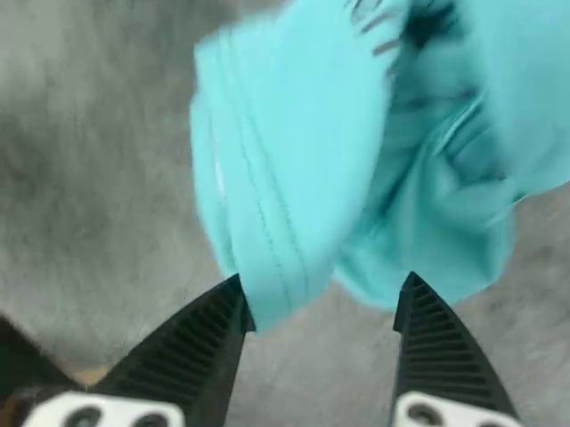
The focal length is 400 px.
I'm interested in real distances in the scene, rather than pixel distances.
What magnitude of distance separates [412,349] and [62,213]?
20.8 cm

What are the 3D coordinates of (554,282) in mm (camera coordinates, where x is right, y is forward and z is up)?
(161, 250, -42)

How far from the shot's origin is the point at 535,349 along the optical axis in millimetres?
264

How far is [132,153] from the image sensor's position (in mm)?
218

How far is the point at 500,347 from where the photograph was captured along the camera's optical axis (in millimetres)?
262

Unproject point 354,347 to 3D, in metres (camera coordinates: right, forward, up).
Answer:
(0.038, 0.259, -0.086)

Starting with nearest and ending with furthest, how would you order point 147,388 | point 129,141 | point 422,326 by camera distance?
point 147,388 → point 422,326 → point 129,141

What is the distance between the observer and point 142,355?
90 mm

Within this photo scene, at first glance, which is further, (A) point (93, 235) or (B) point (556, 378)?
(B) point (556, 378)

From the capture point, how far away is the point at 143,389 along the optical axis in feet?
0.26

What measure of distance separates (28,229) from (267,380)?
0.558 ft

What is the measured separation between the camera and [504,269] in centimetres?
24.6

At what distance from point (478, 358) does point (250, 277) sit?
6.1 cm

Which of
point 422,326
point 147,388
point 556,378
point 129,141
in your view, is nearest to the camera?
point 147,388

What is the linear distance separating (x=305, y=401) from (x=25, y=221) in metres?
0.20

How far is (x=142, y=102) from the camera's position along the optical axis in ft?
0.69

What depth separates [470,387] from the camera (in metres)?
0.08

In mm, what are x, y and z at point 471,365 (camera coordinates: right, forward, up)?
(38, 86, -32)

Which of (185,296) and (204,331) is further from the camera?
(185,296)

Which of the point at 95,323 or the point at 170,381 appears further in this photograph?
the point at 95,323

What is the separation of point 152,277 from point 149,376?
0.16m

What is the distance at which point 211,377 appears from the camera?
0.09 meters
